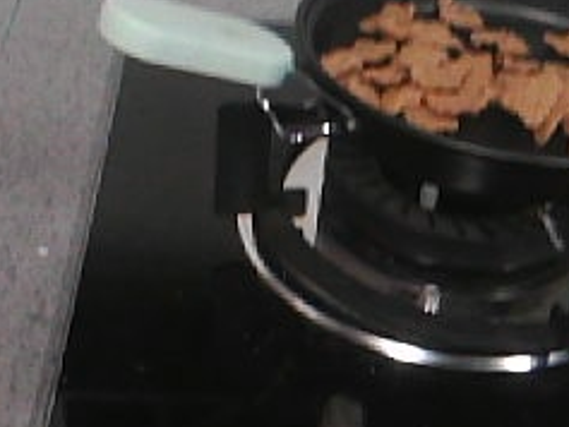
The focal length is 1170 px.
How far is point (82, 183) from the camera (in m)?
0.497
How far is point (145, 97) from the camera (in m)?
0.551
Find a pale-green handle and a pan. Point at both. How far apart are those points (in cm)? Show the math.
Pale-green handle: pixel (159, 29), depth ≈ 35.4 cm
Pan: pixel (490, 159), depth ≈ 37.5 cm
Difference across the image ≈ 10.9 cm
Depth difference = 37.5 - 35.4 = 2.1 cm
Total distance = √(difference across the image² + depth difference²) = √(10.9² + 2.1²) = 11.1 cm
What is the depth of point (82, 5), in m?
0.617
